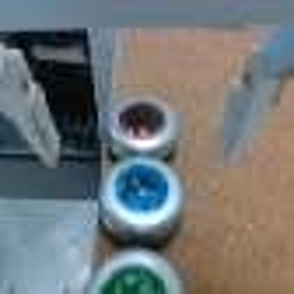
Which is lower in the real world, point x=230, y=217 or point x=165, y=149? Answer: point x=230, y=217
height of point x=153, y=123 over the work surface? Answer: about 41 mm
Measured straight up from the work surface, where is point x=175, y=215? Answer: about 32 mm
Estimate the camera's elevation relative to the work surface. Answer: about 285 mm
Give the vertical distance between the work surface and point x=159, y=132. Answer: about 40 mm
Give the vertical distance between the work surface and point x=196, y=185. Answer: about 0 mm
